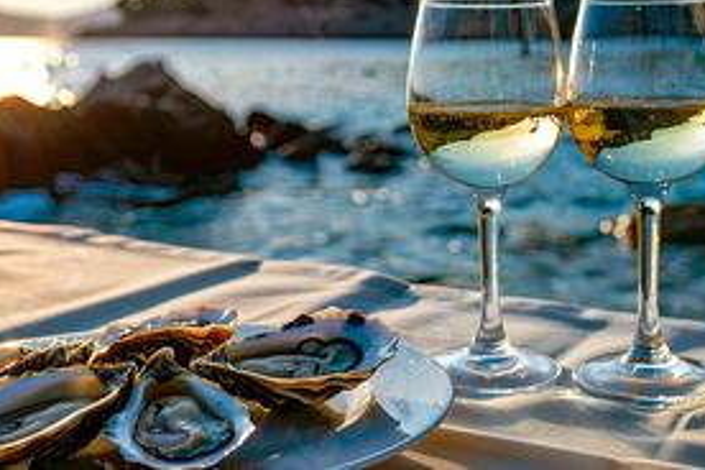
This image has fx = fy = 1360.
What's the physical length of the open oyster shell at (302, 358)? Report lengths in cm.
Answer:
Approximately 8.1 cm
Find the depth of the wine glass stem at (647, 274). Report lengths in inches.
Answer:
Approximately 26.3 in
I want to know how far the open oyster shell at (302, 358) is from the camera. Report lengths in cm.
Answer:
Approximately 55.6 cm
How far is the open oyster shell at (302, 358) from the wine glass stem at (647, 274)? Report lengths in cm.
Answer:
Approximately 20.0 cm
